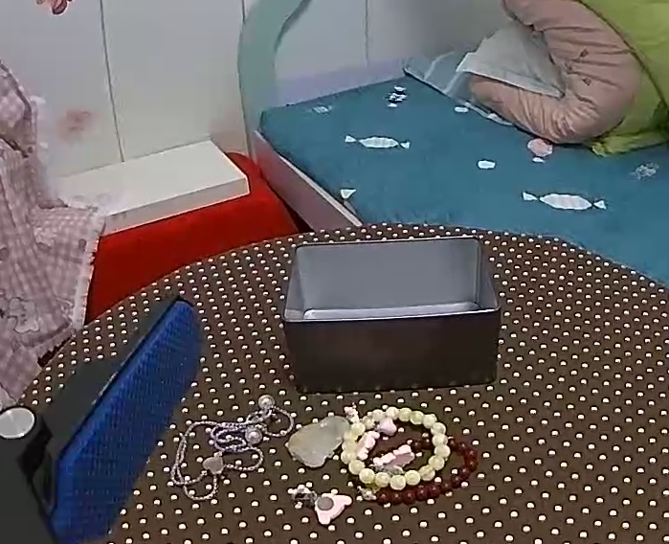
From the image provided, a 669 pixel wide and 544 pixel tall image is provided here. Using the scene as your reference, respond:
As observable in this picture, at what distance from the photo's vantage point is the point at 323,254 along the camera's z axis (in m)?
0.464

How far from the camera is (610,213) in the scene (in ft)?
3.641

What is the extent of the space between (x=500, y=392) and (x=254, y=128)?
1417 millimetres

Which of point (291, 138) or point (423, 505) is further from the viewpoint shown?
point (291, 138)

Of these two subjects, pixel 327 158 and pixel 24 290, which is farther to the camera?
pixel 327 158

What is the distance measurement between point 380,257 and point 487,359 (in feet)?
0.392

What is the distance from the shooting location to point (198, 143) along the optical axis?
1.646m

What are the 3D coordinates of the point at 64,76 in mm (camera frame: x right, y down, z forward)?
(-735, -468, 1394)

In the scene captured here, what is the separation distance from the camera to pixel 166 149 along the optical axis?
1627 mm

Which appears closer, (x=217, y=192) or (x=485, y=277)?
(x=485, y=277)

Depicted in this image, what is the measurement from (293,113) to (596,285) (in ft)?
4.263

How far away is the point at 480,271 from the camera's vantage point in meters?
0.452

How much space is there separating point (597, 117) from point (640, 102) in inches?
4.56

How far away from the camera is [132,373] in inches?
3.84

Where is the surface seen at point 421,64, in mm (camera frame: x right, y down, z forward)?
(276, -668, 1816)

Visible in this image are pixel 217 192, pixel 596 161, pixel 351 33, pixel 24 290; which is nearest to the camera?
pixel 24 290

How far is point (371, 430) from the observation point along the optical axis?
1.253 ft

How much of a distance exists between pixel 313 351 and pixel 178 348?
28.7 cm

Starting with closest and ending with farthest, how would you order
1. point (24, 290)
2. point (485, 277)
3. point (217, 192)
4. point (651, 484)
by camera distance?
1. point (651, 484)
2. point (485, 277)
3. point (24, 290)
4. point (217, 192)

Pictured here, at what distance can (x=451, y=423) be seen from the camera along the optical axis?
0.388 metres

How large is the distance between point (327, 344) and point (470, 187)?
0.938m

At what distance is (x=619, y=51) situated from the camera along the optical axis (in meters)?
1.199

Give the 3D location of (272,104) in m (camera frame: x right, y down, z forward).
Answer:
(-0.190, -0.481, 1.685)
